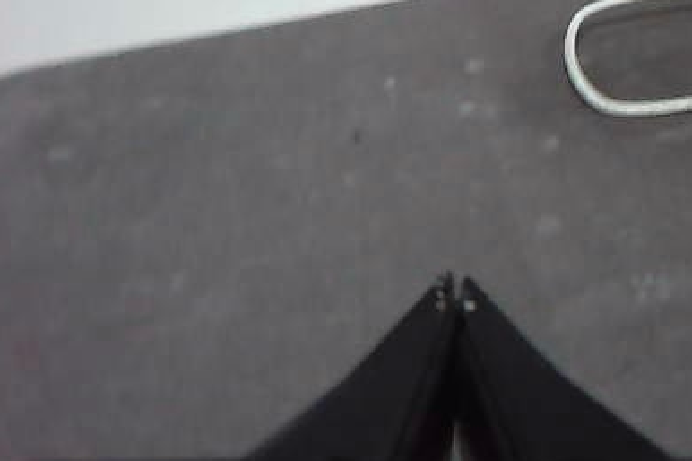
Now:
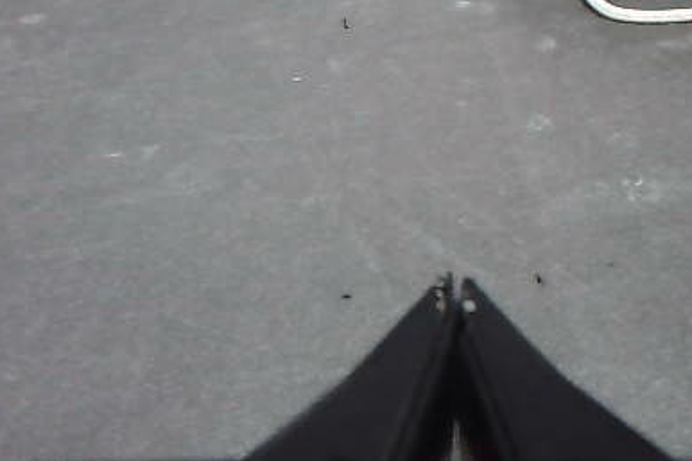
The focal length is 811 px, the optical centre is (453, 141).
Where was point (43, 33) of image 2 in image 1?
[72, 166]
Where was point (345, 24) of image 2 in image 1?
[357, 137]
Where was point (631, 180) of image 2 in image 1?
[641, 278]
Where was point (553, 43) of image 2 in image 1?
[556, 143]
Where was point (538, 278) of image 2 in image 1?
hidden
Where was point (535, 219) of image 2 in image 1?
[550, 324]
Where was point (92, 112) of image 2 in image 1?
[121, 243]
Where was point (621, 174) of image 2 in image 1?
[630, 273]
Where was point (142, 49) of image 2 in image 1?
[166, 176]
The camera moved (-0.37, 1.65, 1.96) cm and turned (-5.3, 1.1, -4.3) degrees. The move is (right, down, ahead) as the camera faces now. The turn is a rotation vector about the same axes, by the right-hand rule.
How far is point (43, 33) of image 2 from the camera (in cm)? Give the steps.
In image 1: (72, 166)
Lens distortion: small
Corrected for the turn = (72, 166) rotated by (5.3, -1.1, 4.3) degrees = (54, 61)
Parallax in y = 61 - 33 = 28 px
Pixels from centre = 61 - 141 = -80 px
Depth = (focal length * move down - pixels from centre * move ahead) / parallax = (811 * 1.65 - (-80) * 1.96) / 28 = (1338.15 - (-156.8)) / 28 = 1494.95 / 28 = 53.4 cm
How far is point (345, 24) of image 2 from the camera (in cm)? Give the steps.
In image 1: (357, 137)
Lens distortion: small
Corrected for the turn = (357, 137) rotated by (5.3, -1.1, 4.3) degrees = (344, 54)
Parallax in y = 54 - 24 = 30 px
Pixels from centre = 54 - 141 = -87 px
Depth = (focal length * move down - pixels from centre * move ahead) / parallax = (811 * 1.65 - (-87) * 1.96) / 30 = (1338.15 - (-170.52)) / 30 = 1508.67 / 30 = 50.3 cm
